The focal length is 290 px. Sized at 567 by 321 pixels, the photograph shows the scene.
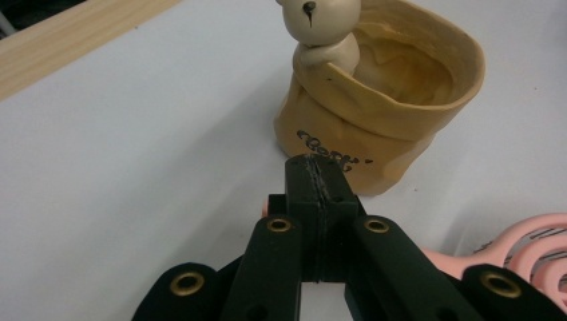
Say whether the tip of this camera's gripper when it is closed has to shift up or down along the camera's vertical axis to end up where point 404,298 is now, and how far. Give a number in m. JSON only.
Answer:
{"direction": "down", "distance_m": 0.017}

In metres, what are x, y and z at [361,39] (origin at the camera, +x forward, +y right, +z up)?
(0.155, 0.042, 0.065)

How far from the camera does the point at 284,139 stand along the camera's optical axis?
0.164 metres

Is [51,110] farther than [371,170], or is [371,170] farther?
[51,110]

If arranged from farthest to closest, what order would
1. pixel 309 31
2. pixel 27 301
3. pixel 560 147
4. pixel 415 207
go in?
1. pixel 560 147
2. pixel 415 207
3. pixel 27 301
4. pixel 309 31

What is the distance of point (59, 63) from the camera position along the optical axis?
0.241 meters

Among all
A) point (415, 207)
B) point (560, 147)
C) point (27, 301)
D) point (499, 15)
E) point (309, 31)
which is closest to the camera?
point (309, 31)

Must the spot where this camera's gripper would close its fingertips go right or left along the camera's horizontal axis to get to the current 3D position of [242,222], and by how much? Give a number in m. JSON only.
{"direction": "left", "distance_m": 0.032}

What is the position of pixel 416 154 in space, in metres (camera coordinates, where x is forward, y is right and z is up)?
(0.140, 0.064, 0.003)

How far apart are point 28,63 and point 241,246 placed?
0.243 m

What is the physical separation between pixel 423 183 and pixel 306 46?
0.116m

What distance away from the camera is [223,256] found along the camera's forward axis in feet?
0.484

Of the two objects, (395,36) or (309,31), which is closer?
(309,31)

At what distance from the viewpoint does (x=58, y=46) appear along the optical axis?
9.89 inches

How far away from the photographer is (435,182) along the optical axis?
0.587 feet

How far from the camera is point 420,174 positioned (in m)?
0.181

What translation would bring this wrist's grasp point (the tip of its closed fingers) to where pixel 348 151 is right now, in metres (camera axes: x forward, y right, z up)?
(0.021, 0.021, 0.011)

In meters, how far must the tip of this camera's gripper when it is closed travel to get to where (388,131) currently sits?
0.038

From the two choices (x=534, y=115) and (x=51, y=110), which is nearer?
(x=51, y=110)

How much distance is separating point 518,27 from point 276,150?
27.4cm

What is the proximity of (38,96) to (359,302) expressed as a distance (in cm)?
23.3

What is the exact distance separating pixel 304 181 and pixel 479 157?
160 mm

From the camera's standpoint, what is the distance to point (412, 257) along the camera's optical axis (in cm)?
6.1

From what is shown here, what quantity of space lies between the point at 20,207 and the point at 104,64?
0.113 m

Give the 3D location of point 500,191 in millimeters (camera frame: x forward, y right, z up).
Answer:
(178, 135, -19)

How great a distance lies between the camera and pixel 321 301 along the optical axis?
0.451ft

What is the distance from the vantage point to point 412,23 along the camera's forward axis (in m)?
0.141
